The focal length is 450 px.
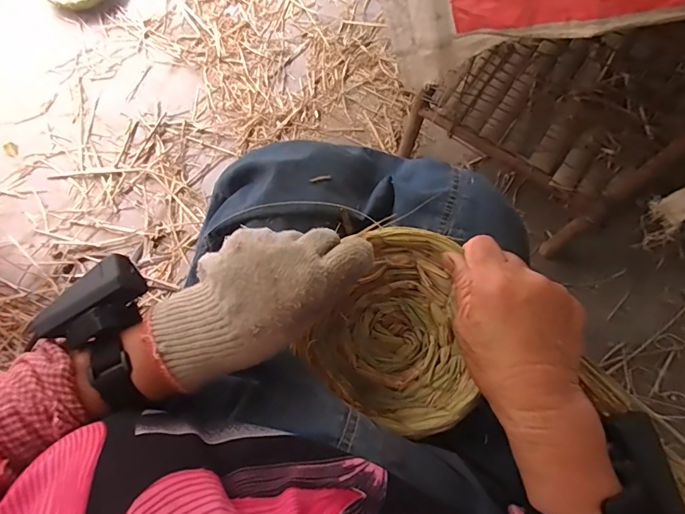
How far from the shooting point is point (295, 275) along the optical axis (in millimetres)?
275

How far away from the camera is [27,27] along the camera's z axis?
1.026 m

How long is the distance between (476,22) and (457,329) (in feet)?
1.498

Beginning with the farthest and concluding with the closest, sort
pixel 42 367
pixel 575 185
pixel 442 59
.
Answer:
pixel 575 185 → pixel 442 59 → pixel 42 367

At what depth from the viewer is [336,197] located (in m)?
0.447

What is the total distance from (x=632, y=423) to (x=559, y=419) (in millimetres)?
69

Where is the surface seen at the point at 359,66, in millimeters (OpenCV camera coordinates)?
(37, -437, 1030)

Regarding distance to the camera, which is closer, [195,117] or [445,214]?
[445,214]

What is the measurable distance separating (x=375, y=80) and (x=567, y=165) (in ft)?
1.515

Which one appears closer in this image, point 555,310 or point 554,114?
point 555,310

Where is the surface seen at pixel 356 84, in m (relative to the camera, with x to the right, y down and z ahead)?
(0.030, -0.392, 1.017)

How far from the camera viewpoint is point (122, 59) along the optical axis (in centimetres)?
102.3

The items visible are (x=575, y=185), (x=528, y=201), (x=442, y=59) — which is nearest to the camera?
(x=442, y=59)

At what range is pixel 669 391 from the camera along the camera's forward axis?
0.816 metres

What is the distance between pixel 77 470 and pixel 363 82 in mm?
961

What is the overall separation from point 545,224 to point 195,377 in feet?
2.673

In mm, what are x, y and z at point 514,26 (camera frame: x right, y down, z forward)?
(202, -274, 544)

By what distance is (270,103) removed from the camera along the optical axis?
3.255 ft

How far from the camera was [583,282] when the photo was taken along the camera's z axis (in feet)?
2.903

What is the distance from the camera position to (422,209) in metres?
0.410

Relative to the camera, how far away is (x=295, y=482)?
0.830 feet

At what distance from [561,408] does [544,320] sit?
0.051 metres
